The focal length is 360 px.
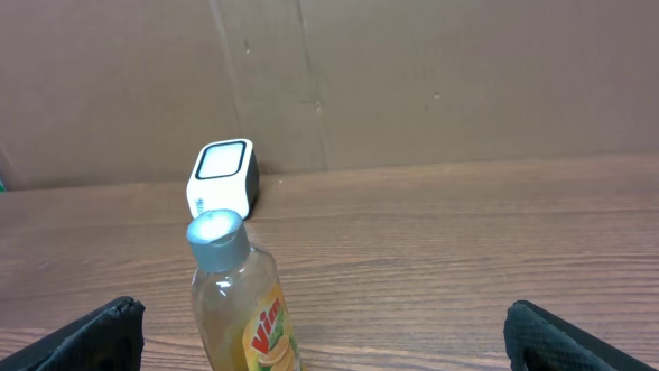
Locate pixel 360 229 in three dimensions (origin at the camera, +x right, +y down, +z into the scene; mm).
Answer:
(40, 56, 470)

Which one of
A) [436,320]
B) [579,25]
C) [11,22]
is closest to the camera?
[436,320]

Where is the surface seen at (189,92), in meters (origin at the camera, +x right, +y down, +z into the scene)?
(-0.249, -0.166, 0.650)

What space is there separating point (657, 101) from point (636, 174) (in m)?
0.12

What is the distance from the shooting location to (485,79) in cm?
53.9

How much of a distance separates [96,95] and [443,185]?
2.176 ft

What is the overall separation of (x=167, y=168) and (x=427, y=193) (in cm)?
52.3

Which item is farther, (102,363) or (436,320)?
(436,320)

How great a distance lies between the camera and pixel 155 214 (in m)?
0.61

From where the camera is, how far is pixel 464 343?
0.967 feet

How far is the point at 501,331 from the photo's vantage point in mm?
299

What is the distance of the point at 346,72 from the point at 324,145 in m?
0.13

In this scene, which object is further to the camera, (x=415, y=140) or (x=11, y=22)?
(x=11, y=22)

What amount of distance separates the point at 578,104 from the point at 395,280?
40.3 cm

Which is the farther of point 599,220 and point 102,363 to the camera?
point 599,220

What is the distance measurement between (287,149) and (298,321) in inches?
14.77

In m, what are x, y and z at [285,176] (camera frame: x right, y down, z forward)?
(-0.081, -0.016, 0.669)

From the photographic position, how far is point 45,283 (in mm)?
473

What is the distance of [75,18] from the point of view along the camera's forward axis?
63.2cm

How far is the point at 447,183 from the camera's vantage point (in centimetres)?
54.7

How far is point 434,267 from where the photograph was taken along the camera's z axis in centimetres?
38.3

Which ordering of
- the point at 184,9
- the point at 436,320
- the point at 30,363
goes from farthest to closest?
the point at 184,9 > the point at 436,320 > the point at 30,363

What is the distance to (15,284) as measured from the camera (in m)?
0.48
